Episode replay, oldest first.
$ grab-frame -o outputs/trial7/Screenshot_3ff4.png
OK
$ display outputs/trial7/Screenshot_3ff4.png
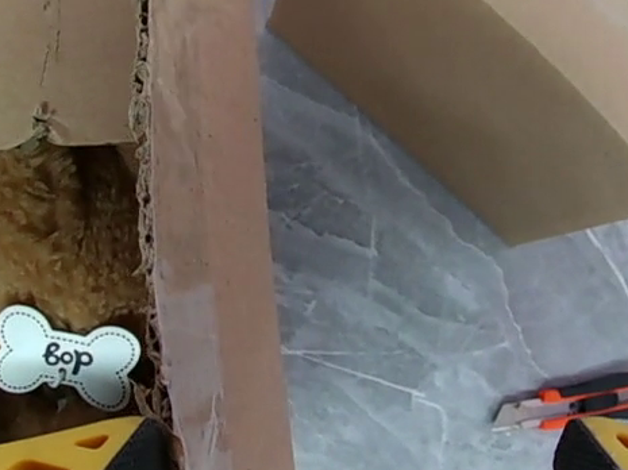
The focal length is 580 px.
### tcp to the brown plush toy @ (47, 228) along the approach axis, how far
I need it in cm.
~7.5 centimeters.

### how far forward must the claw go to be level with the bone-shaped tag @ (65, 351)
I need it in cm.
~5.6 centimeters.

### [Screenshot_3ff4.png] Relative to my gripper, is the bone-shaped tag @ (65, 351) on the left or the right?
Left.

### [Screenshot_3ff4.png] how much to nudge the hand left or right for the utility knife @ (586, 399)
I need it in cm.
Right by 16.4 centimeters.

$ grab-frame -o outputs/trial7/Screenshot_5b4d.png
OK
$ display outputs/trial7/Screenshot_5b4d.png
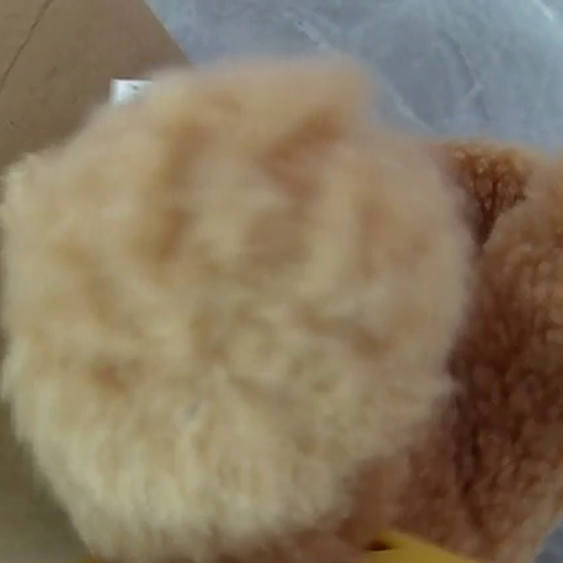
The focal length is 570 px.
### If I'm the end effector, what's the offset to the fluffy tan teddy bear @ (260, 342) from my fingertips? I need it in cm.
Left by 0.4 centimeters, then up by 4.5 centimeters, then back by 0.3 centimeters.

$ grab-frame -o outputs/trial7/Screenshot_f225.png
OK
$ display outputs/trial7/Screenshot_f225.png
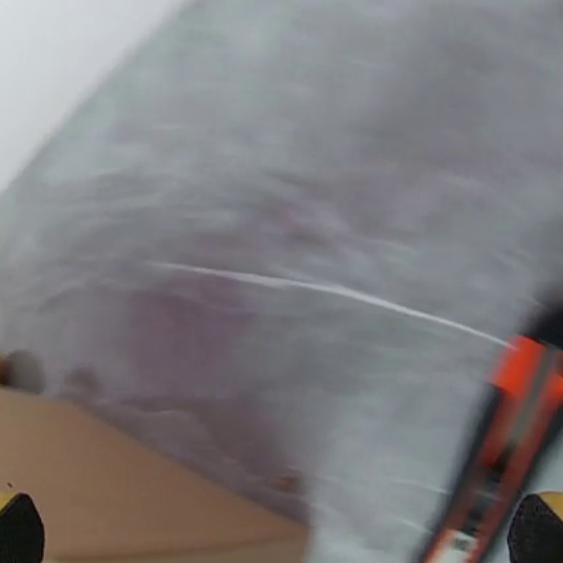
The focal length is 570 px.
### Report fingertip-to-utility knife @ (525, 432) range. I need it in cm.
~15.1 centimeters.

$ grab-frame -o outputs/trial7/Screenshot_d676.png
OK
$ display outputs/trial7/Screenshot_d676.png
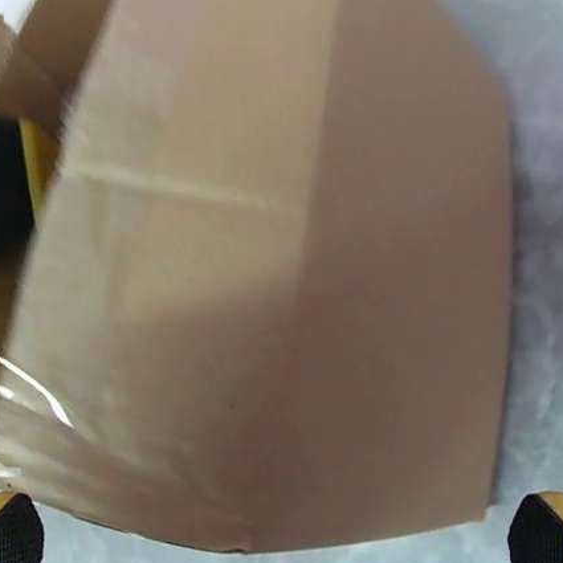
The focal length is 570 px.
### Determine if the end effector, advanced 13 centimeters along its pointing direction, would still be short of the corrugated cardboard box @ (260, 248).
No.

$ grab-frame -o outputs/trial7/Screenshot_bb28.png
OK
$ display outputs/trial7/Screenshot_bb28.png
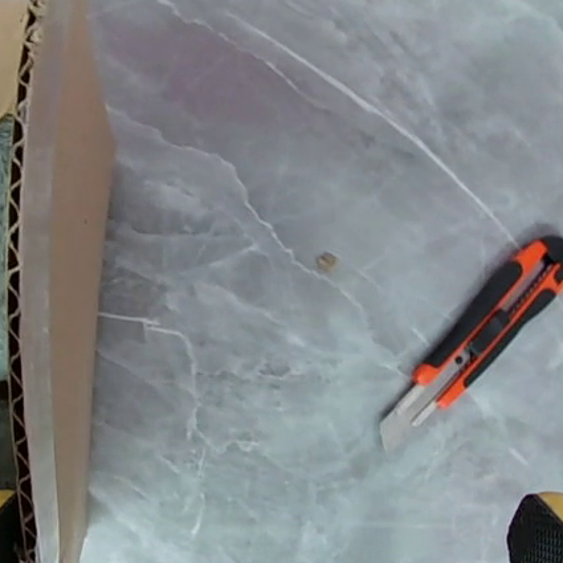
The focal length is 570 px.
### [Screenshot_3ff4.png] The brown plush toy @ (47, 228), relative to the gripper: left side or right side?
Left.

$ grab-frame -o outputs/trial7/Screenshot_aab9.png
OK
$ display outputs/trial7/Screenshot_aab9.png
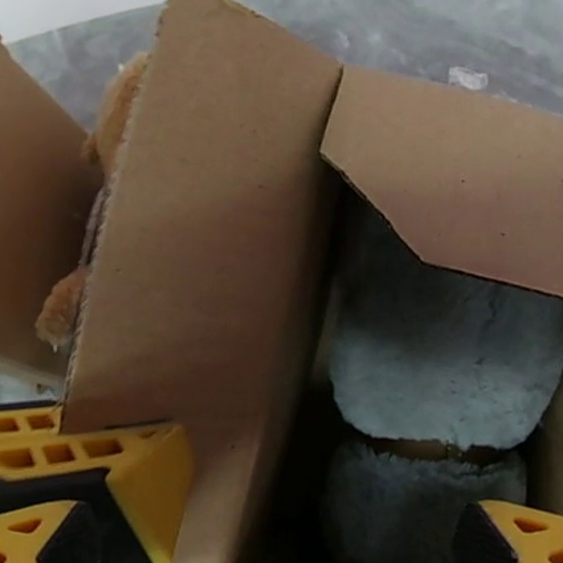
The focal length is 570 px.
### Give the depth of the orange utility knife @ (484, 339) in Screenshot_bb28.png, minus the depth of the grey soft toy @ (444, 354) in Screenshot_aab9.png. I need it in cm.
11.5 centimeters.

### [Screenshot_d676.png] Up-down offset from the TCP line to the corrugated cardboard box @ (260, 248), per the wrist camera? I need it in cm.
Up by 2.0 centimeters.

